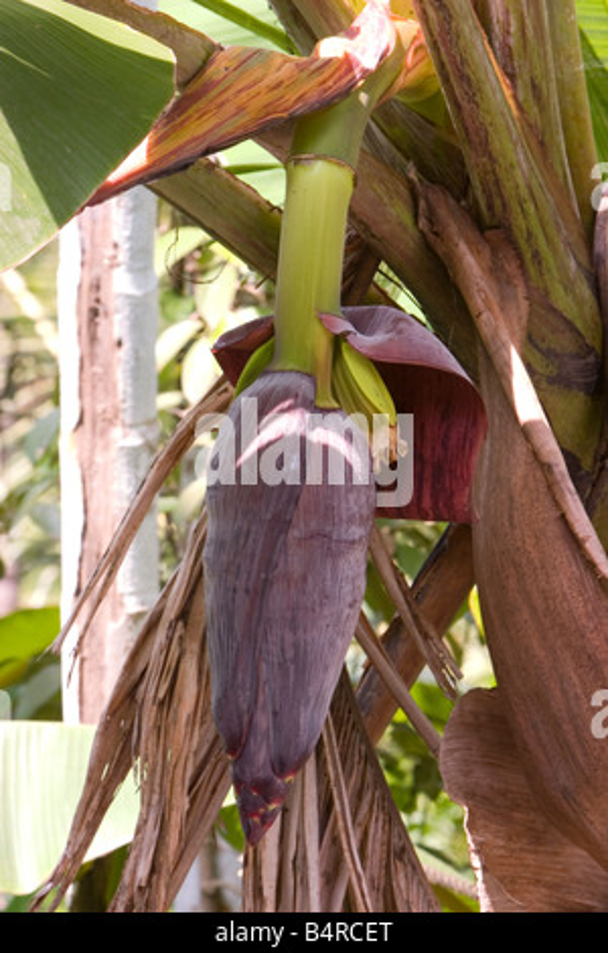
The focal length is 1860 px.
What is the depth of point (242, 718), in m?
1.063
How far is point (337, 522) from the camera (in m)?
1.079
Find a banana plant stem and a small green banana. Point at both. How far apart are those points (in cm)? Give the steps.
Banana plant stem: pixel (319, 228), depth ≈ 113.0 cm
Small green banana: pixel (365, 400), depth ≈ 114.2 cm
Gap across the image ≈ 10.8 cm
Depth gap = 114.2 − 113.0 = 1.2 cm
Total distance = √(gap across the image² + depth gap²) = √(10.8² + 1.2²) = 10.9 cm
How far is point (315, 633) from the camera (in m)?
1.066
